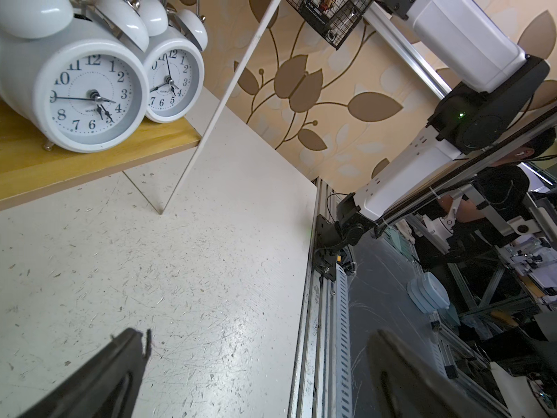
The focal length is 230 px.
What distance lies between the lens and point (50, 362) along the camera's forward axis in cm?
20.7

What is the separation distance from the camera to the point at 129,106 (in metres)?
0.186

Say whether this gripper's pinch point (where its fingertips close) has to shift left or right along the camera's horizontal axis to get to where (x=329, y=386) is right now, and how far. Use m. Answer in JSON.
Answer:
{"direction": "right", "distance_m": 0.093}

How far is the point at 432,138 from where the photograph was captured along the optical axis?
16.80 inches

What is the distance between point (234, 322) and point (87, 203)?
0.268m

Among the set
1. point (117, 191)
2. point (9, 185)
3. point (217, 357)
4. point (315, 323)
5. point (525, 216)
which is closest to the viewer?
point (9, 185)

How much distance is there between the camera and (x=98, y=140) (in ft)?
0.576

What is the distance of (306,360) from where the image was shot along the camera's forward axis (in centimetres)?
40.1

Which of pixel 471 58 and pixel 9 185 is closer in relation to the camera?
pixel 9 185

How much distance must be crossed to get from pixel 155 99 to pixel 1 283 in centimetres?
23.6

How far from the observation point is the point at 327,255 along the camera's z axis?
59.4 centimetres

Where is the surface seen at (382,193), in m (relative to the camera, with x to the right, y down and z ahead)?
(0.203, -0.029, 0.483)

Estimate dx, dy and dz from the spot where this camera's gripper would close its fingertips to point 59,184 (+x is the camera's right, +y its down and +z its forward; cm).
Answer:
(-15.0, -6.7, 5.9)

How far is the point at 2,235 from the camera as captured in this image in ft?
0.752

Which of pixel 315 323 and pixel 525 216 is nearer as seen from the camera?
pixel 315 323

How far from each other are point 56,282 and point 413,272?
103.3 centimetres

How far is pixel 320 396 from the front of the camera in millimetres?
379

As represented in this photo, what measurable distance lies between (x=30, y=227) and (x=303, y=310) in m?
0.434

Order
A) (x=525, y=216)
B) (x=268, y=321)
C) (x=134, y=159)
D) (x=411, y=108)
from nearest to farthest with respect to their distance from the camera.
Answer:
(x=134, y=159)
(x=268, y=321)
(x=411, y=108)
(x=525, y=216)

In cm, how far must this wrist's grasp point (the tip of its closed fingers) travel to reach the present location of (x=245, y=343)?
29.3

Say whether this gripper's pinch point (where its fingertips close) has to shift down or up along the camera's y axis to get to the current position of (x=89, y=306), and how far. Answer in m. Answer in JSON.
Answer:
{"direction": "down", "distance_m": 0.055}

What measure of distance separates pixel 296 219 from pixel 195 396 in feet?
1.372

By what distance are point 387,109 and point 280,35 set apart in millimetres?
376

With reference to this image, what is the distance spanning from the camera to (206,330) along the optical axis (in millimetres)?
320

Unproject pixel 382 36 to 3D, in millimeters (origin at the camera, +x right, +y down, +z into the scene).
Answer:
(258, -407, 611)

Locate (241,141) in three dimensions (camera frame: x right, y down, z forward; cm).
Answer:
(-10.8, -17.9, 65.8)

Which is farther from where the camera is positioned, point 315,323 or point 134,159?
point 315,323
